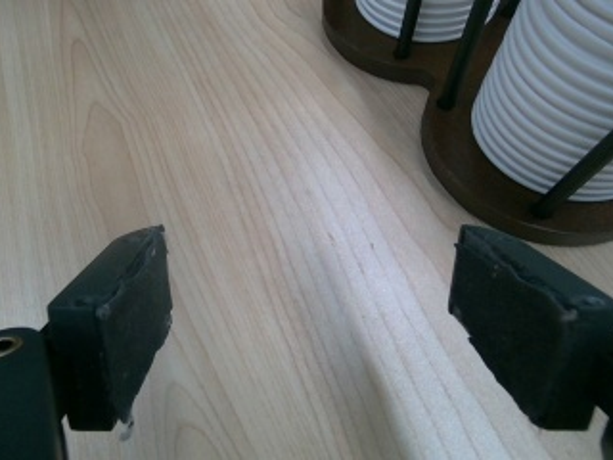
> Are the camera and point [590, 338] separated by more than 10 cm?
No.
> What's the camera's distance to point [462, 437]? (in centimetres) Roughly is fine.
15 cm.
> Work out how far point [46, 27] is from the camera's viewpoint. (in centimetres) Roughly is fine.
25 cm.
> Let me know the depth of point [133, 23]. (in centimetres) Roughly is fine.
25 cm.
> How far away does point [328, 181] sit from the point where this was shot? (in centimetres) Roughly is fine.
19 cm.
